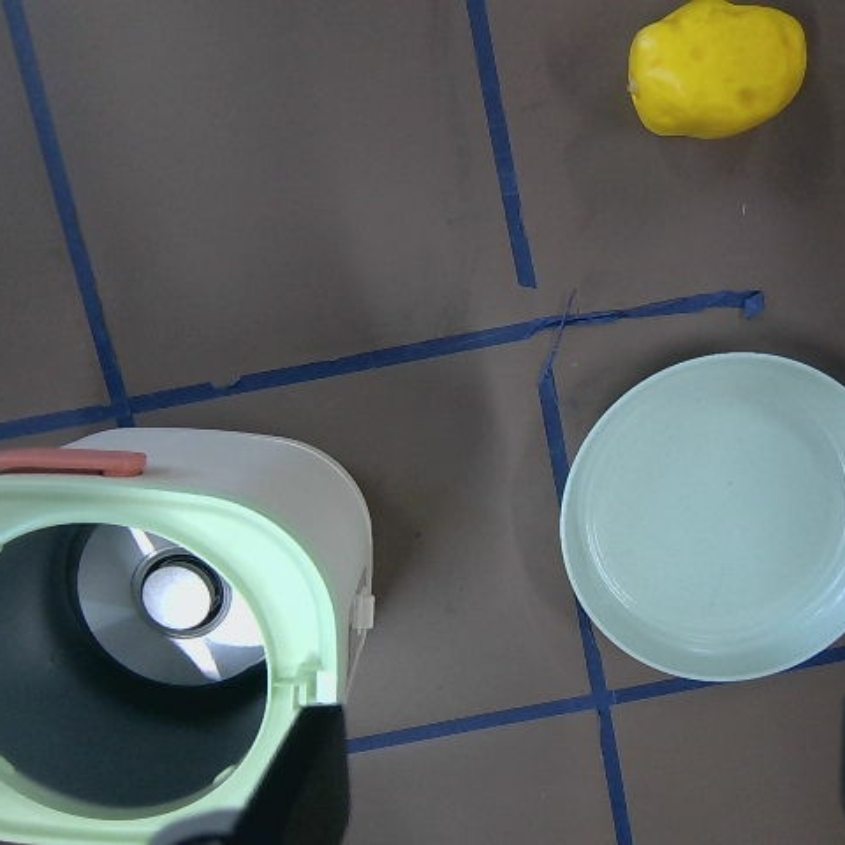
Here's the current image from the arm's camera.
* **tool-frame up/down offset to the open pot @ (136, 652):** down by 9.3 centimeters
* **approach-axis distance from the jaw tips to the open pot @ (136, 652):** 27.8 centimeters
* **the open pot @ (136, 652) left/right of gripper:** left
